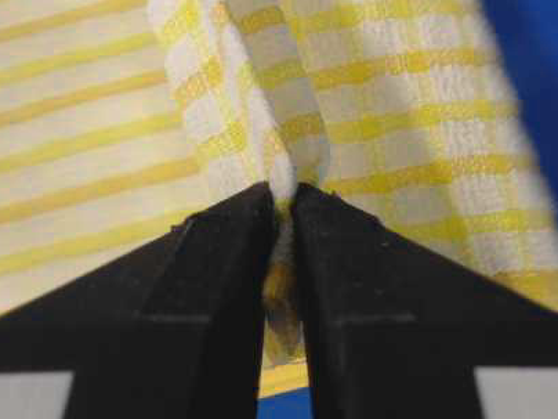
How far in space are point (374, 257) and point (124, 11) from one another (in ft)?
0.446

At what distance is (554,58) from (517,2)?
1.8cm

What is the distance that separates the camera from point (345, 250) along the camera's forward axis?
0.368 ft

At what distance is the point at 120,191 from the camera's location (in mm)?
210

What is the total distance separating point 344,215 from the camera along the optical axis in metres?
0.132

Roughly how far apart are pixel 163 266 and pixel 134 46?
12.5 centimetres

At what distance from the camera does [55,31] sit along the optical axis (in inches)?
8.79

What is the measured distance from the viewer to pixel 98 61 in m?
0.220

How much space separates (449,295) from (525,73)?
0.464ft

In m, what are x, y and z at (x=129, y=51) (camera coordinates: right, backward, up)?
(-0.037, -0.220, 0.039)

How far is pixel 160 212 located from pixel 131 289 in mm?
111

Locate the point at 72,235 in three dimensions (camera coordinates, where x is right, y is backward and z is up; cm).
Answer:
(-4.8, -20.9, -0.6)

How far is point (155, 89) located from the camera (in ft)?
0.708

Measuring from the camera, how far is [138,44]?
22.0 centimetres

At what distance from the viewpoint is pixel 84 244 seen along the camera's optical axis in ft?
0.682

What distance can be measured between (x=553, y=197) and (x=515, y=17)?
0.048 meters

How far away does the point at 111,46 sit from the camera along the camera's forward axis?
22.1 cm

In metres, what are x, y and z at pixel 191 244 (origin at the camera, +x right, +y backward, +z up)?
(-0.011, -0.117, -0.004)
